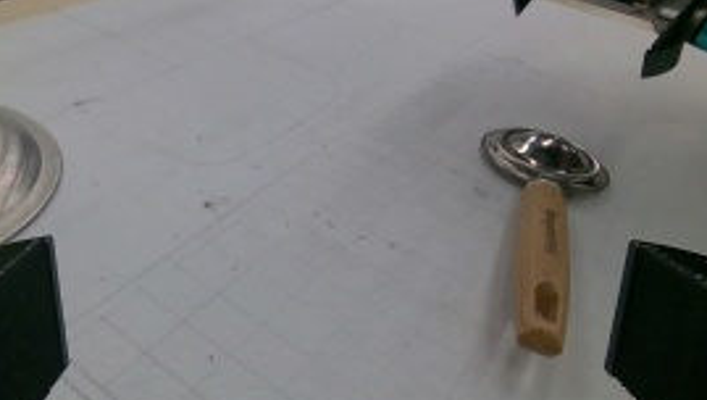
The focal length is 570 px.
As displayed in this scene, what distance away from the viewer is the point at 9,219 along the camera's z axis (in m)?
0.234

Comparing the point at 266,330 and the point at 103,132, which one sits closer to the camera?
the point at 266,330

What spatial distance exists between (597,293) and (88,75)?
0.314 m

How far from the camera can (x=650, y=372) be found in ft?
0.306

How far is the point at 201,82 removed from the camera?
0.365m

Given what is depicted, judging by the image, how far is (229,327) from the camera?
217 mm

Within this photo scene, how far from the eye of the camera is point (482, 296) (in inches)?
10.22

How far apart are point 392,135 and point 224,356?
0.191 metres

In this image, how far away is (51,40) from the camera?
377 millimetres

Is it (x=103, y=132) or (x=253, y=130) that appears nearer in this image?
(x=103, y=132)

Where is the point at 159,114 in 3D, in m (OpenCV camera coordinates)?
(-0.115, -0.051, 0.328)

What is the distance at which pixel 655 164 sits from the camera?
0.386 metres

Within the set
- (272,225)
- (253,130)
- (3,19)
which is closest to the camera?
(272,225)

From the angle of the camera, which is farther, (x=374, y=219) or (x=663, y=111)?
(x=663, y=111)

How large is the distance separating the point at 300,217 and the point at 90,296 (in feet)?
0.344

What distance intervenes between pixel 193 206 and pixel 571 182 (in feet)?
0.689

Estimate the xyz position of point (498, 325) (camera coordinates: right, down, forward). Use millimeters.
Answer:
(60, 53, 247)

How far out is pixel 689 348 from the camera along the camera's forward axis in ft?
0.283

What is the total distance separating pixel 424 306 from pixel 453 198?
0.085 meters

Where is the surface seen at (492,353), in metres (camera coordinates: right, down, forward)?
(0.055, 0.062, 0.234)

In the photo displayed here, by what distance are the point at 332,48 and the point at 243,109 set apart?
121 mm

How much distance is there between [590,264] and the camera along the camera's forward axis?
0.959 feet

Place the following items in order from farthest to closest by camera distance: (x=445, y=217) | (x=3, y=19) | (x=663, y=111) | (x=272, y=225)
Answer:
(x=663, y=111)
(x=3, y=19)
(x=445, y=217)
(x=272, y=225)
